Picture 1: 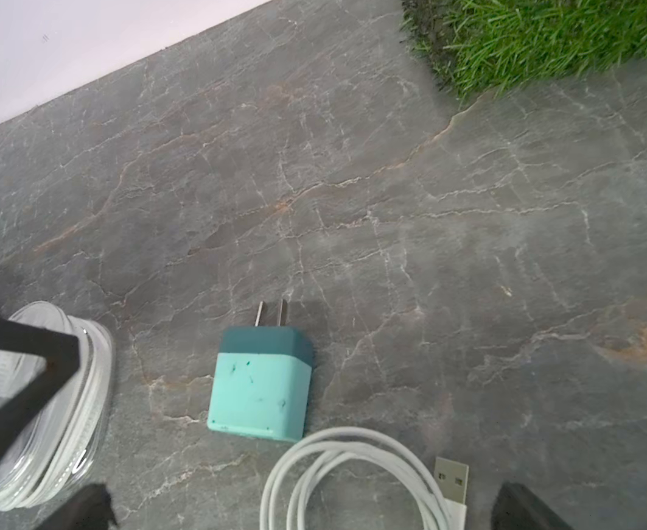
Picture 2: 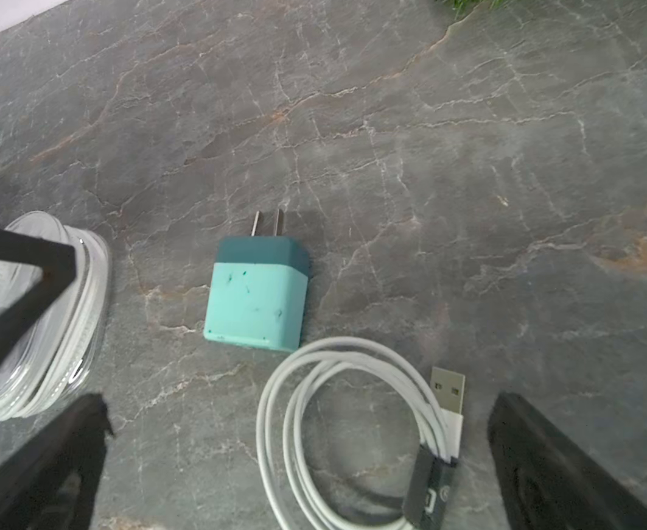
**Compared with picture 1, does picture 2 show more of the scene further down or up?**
down

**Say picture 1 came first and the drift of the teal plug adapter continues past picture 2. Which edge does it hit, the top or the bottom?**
the top

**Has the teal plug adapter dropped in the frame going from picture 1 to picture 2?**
no

